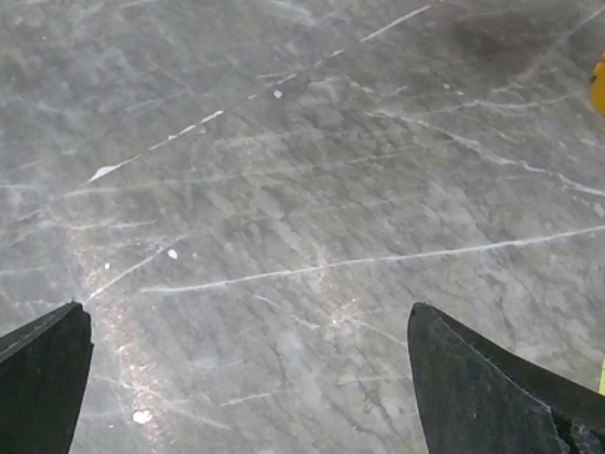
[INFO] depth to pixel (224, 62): 45.0 centimetres
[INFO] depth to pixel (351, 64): 44.0 centimetres
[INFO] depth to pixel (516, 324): 35.3 centimetres
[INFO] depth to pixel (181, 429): 34.1 centimetres
